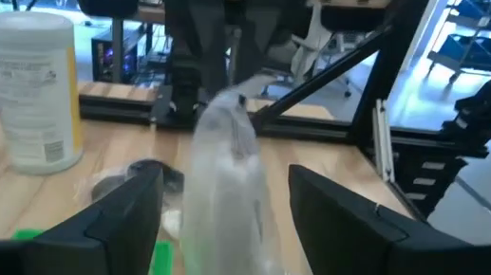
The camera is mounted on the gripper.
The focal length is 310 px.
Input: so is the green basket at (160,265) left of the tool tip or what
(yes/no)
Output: yes
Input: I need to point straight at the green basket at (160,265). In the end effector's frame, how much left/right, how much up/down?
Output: You'd move 5.1 centimetres left and 17.6 centimetres down.
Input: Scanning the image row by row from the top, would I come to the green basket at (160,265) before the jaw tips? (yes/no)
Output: No.
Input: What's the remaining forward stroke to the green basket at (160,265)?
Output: About 13.4 centimetres, forward only.
